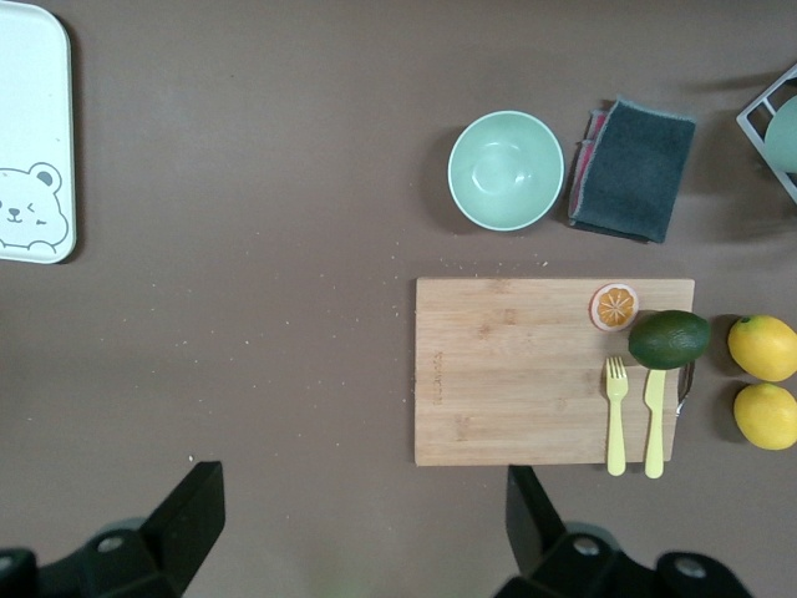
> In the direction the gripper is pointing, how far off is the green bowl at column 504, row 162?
Roughly 38.5 cm.
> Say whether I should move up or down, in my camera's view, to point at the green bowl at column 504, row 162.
Up.
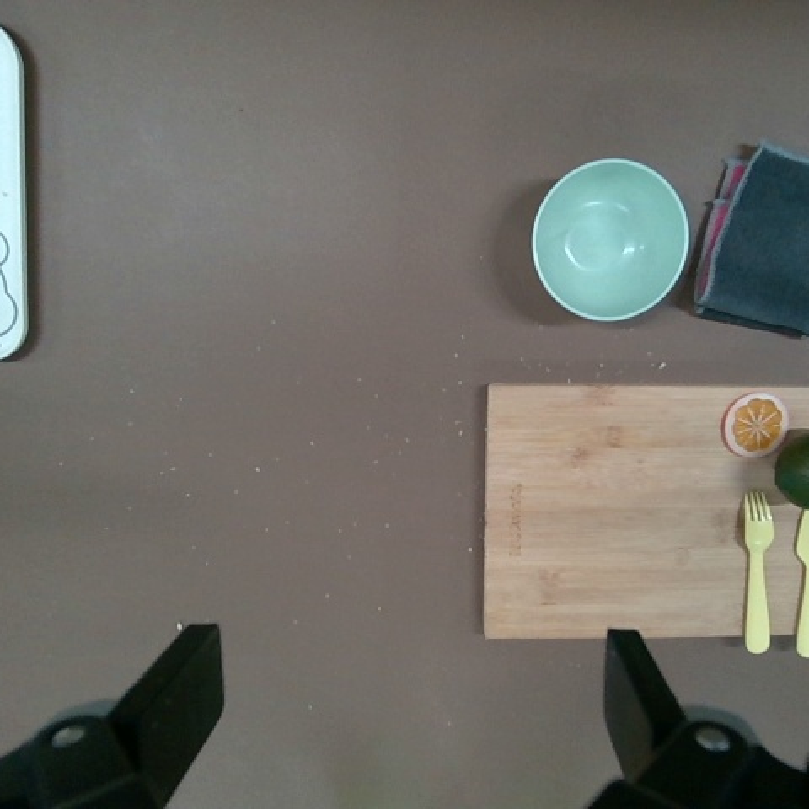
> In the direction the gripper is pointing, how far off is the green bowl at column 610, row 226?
Roughly 38.3 cm.
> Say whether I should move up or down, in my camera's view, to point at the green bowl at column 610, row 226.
Up.
